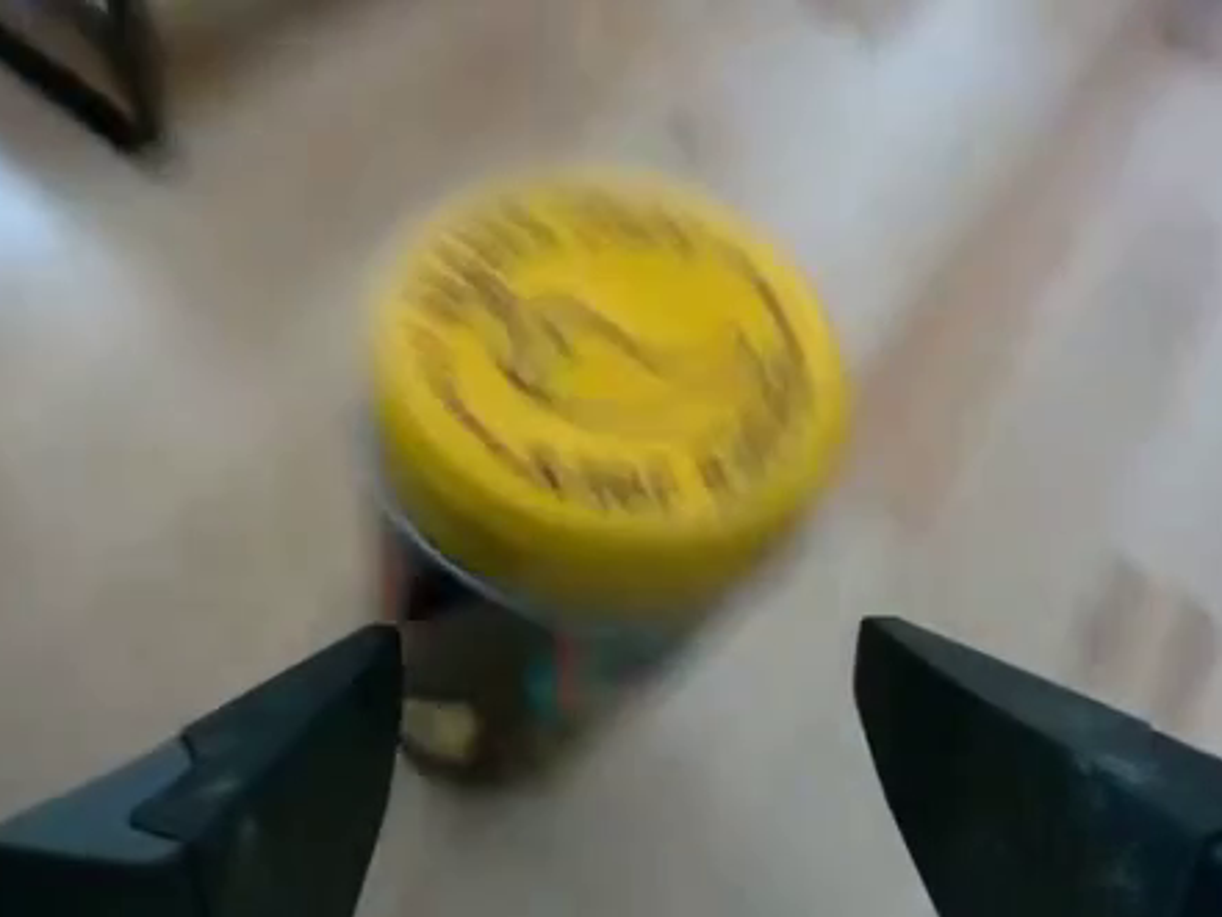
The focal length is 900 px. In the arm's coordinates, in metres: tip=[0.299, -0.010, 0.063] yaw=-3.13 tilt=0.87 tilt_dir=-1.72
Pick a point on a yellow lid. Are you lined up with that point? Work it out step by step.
Yellow lid: pixel (613, 389)
Spot straight below the gripper: (617, 664)
Offset right in the picture ≈ -0.009 m
Offset up in the picture ≈ 0.017 m
Picture right, in the arm's axes = (cos(yaw), sin(yaw)) = (cos(-3.13), sin(-3.13)) = (-1.000, -0.012)
Picture up, in the arm's axes = (-sin(yaw), cos(yaw)) = (0.012, -1.000)
Move = offset right × picture right + offset up × picture up = -0.009 × (-1.000, -0.012) + 0.017 × (0.012, -1.000) = (0.009, -0.017) m
Goal = tip + move = (0.299, -0.010) + (0.009, -0.017) = (0.308, -0.027) m
Distance to move = √(0.009² + (-0.017)²) = 0.019 m
Lined up (within 0.02 m)? 0.019 < 0.02, so yes
